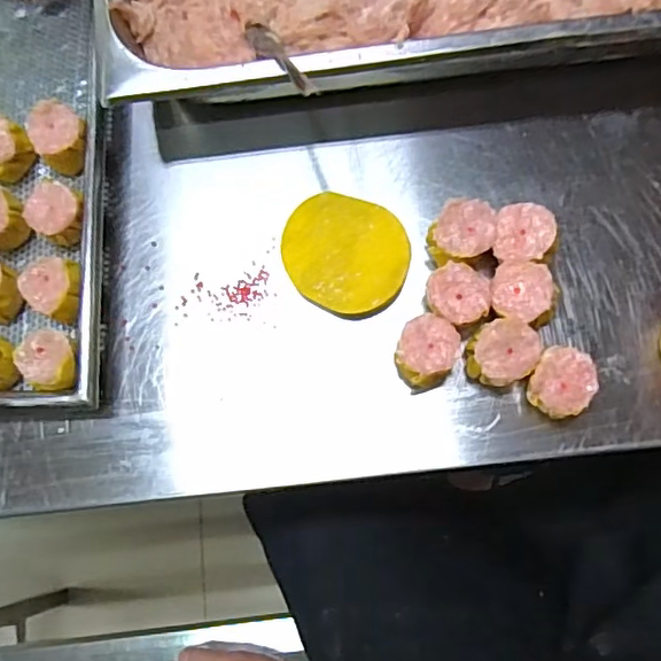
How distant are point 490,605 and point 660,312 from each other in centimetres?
24.0

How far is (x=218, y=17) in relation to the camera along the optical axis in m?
0.420

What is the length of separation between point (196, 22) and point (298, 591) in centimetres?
42.8

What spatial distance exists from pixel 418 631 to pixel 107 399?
0.267m

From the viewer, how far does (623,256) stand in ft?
1.347

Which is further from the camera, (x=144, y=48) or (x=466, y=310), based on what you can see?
(x=144, y=48)

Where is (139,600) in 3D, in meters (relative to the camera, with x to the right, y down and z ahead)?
(-0.397, 0.559, 1.291)

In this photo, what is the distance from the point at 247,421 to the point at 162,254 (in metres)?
0.129

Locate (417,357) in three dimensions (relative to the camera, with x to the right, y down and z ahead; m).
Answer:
(0.049, 0.016, 0.372)

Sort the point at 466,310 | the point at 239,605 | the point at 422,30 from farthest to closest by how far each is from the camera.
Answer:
the point at 239,605
the point at 422,30
the point at 466,310

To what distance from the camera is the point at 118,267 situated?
43.7cm

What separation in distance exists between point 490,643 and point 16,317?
0.393 metres

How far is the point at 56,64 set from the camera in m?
0.466

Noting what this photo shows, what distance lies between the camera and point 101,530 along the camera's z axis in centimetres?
132.7

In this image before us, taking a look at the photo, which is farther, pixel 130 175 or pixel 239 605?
pixel 239 605

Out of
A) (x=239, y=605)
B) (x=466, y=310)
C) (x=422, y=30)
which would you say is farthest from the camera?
(x=239, y=605)

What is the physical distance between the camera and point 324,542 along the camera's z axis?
487 mm

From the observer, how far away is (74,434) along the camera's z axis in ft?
1.342

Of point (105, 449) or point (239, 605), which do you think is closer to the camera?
point (105, 449)

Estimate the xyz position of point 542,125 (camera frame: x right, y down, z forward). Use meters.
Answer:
(0.138, -0.134, 0.435)

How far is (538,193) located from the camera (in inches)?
16.71

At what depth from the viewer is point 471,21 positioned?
408 mm

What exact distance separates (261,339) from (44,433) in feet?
0.506
